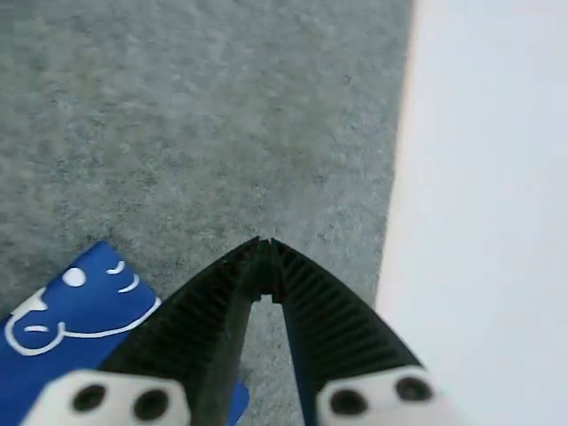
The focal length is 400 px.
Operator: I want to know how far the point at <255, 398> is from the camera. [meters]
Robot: Estimated at 0.347 m.
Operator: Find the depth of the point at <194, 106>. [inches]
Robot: That's 11.4 in.
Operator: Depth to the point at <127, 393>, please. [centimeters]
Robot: It's roughly 7.3 cm from the lens.
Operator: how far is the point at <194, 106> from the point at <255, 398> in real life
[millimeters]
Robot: Around 247 mm.
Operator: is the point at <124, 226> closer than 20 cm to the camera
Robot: No.
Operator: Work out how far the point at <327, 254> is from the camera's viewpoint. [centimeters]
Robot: That's 38.5 cm.
